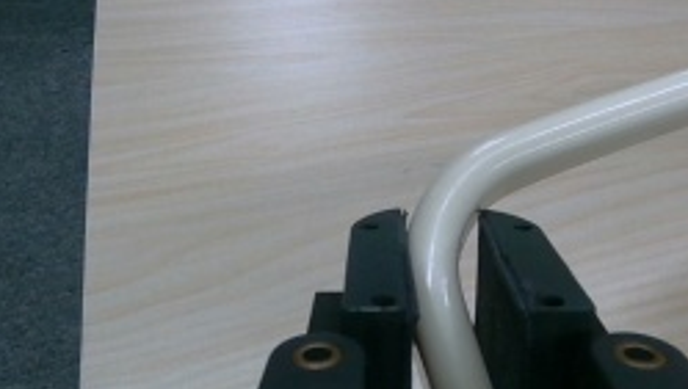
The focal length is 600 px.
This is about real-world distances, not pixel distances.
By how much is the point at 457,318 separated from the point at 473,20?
1.049 ft

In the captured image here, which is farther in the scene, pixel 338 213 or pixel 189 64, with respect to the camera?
pixel 189 64

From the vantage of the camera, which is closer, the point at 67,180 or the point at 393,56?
the point at 393,56

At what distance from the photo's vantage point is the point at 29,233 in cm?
103.8

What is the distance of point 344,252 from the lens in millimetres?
279

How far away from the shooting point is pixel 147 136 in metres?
0.320

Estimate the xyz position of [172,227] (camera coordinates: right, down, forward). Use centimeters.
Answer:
(-7.9, 1.6, 28.7)

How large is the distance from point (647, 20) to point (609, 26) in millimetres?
28

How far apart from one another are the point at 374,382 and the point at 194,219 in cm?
22.6

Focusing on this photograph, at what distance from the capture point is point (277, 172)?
306mm

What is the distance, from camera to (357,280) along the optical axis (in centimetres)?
8.3

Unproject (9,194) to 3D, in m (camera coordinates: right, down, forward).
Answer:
(-0.576, 0.001, 1.083)

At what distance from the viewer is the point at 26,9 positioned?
4.499 feet

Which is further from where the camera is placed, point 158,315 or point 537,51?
point 537,51

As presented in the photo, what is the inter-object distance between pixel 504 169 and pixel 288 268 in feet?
0.607

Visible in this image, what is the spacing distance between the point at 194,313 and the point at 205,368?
26mm

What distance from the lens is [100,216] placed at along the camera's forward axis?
11.50 inches

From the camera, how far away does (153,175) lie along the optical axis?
305mm

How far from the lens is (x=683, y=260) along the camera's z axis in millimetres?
273

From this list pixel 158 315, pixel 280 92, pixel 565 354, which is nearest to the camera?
pixel 565 354

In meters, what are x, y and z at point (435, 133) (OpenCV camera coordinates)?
(0.049, -0.032, 0.320)

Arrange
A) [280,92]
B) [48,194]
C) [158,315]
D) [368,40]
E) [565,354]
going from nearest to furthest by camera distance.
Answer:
[565,354] < [158,315] < [280,92] < [368,40] < [48,194]

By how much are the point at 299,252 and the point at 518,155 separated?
18.8cm
